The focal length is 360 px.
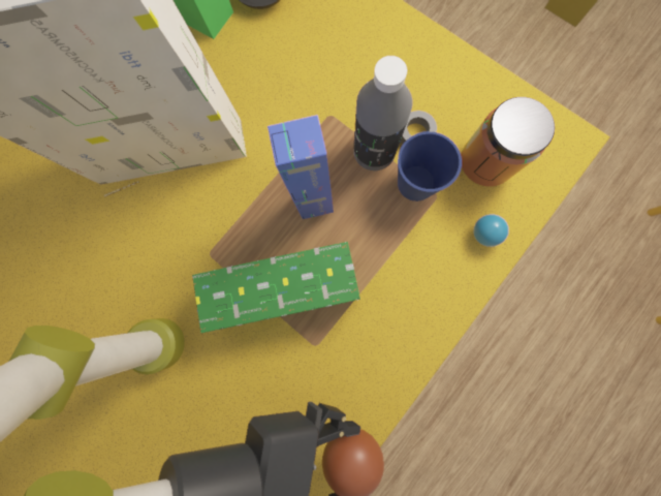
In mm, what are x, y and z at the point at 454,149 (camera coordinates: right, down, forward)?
(150, -119, 430)

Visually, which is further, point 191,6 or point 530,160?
point 191,6

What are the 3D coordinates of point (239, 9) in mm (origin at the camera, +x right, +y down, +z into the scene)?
(-144, -376, 562)

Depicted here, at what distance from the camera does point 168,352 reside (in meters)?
0.452

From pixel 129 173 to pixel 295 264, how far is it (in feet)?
0.943

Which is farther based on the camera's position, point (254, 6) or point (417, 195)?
point (254, 6)

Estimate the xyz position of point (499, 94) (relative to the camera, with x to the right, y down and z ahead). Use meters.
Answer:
(0.249, -0.226, 0.524)

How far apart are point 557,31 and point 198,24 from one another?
1482mm

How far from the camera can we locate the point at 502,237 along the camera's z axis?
455 millimetres

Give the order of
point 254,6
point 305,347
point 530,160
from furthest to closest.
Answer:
point 254,6
point 305,347
point 530,160

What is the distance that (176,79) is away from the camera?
337 millimetres

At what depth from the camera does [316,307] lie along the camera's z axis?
16.36 inches

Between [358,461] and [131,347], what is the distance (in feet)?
0.883

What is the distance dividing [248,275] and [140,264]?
191mm

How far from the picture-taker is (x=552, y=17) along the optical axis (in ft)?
4.627

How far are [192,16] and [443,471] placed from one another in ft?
4.558

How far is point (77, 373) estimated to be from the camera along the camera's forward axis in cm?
30.1

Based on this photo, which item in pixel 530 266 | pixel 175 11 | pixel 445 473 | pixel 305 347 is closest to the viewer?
pixel 175 11

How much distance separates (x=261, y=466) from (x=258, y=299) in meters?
0.175

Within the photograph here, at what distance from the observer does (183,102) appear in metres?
0.374

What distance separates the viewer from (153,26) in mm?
275

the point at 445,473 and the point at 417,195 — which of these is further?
the point at 445,473

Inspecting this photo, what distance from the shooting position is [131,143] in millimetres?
432
